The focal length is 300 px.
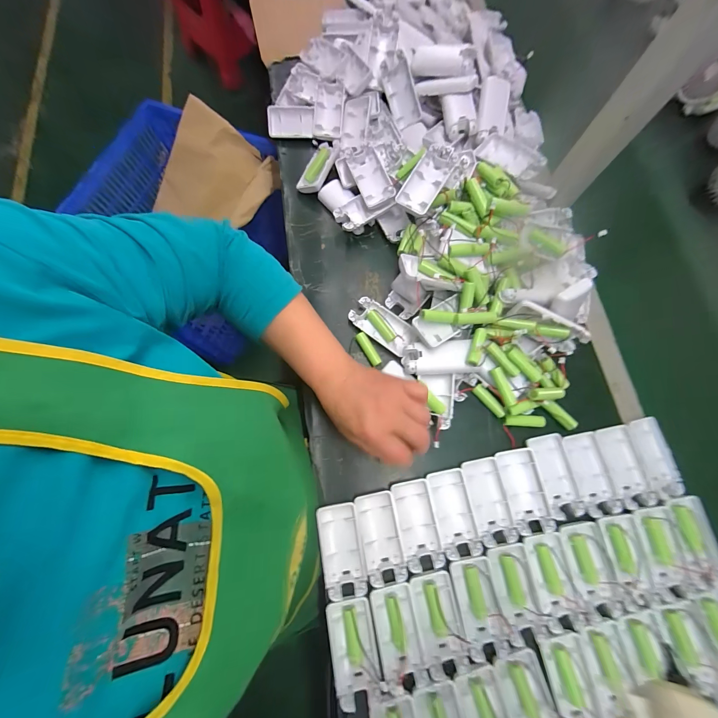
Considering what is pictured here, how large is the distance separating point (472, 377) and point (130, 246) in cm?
38.1

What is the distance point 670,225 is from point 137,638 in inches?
35.50

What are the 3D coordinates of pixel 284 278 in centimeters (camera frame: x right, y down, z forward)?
(-8.5, -9.2, 34.5)

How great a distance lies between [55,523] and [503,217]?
1.600 ft

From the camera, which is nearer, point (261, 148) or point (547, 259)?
point (547, 259)

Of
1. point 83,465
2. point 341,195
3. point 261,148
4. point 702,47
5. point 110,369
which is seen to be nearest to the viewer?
point 83,465

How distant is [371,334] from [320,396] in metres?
0.126

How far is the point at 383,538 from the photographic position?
0.357 meters

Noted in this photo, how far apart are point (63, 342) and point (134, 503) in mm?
107

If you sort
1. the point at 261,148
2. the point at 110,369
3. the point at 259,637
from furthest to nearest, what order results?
the point at 261,148 > the point at 259,637 > the point at 110,369

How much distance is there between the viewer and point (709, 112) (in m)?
0.518

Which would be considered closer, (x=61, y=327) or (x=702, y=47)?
(x=61, y=327)

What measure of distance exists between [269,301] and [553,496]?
41.6 cm

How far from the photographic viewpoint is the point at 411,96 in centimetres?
47.4

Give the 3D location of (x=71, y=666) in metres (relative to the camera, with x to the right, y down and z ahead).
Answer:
(-0.144, 0.154, 0.151)

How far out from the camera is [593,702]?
0.314 m

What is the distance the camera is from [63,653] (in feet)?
0.493

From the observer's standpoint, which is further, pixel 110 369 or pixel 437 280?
pixel 437 280

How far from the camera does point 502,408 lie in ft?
1.262

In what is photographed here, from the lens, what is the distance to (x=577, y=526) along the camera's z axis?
1.172 ft

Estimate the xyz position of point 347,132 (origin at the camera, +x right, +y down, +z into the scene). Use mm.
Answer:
(-19, -363, 483)

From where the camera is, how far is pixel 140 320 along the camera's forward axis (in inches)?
9.23

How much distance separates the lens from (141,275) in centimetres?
24.1
